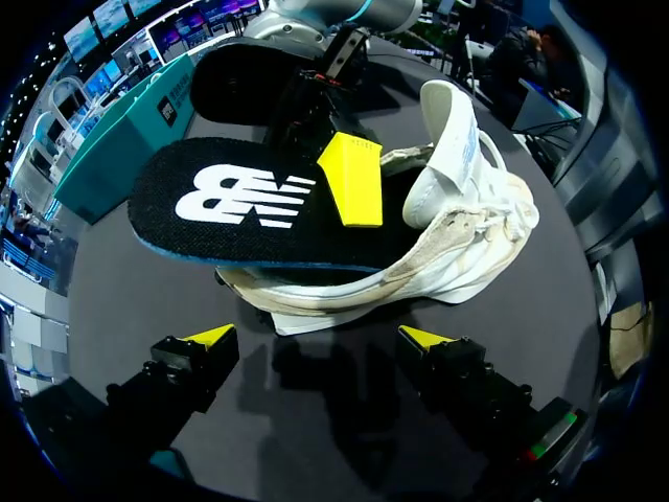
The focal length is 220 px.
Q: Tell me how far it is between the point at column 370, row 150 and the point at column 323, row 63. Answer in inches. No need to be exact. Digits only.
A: 3
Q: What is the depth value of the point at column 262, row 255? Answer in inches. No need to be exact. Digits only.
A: 3
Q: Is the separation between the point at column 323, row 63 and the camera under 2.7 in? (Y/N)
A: N
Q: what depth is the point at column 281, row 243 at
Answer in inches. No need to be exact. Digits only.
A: 3
